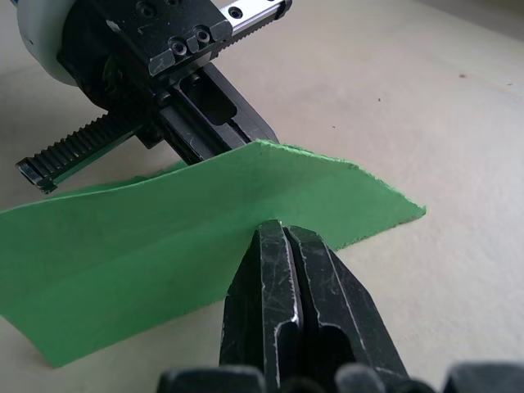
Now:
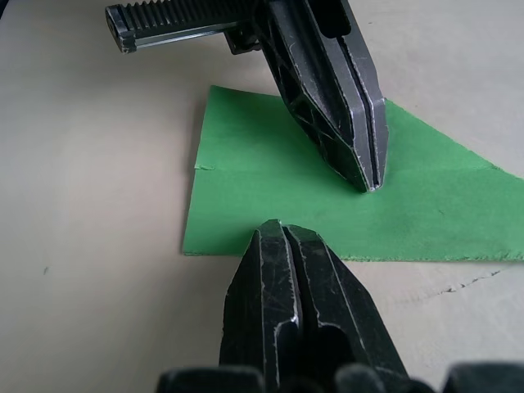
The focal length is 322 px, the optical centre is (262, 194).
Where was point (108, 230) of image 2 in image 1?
out of view
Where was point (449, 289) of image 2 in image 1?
hidden
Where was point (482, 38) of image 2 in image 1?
[282, 67]
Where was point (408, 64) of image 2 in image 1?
hidden
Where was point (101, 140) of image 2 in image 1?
out of view
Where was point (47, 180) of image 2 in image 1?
out of view
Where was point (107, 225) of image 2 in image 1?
out of view
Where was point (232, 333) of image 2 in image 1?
on the gripper
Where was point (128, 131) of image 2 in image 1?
out of view
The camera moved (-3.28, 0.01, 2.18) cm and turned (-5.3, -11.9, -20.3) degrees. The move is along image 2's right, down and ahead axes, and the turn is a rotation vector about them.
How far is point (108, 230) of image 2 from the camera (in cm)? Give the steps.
In image 1: out of view, so can't triangulate
Depth by eye ≈ 11.2 cm
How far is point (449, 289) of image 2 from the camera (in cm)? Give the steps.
In image 1: hidden, so can't triangulate
Depth by eye ≈ 10.0 cm
